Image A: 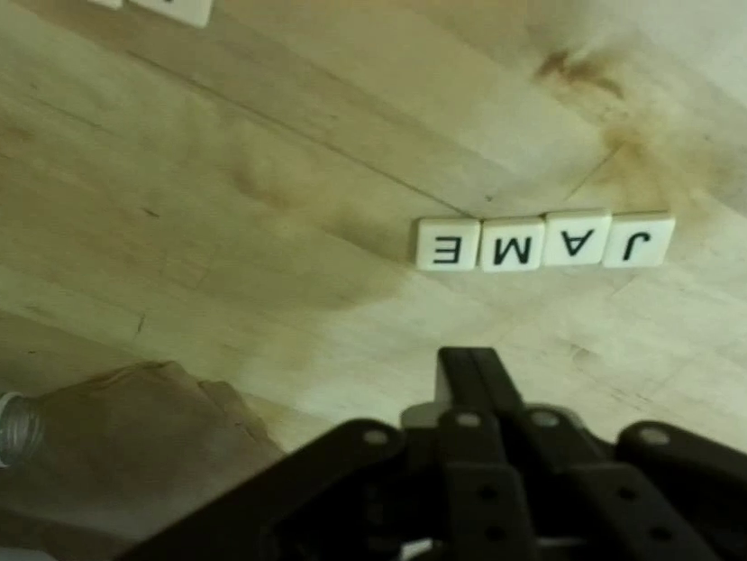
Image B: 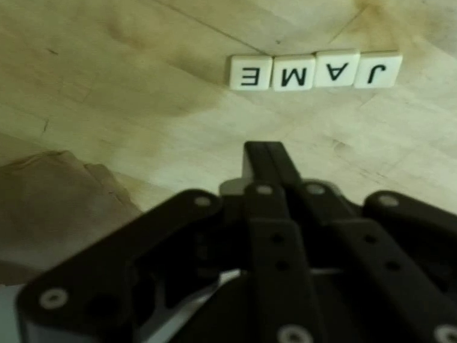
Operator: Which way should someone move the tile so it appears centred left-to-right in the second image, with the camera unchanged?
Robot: left
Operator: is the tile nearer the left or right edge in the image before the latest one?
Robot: right
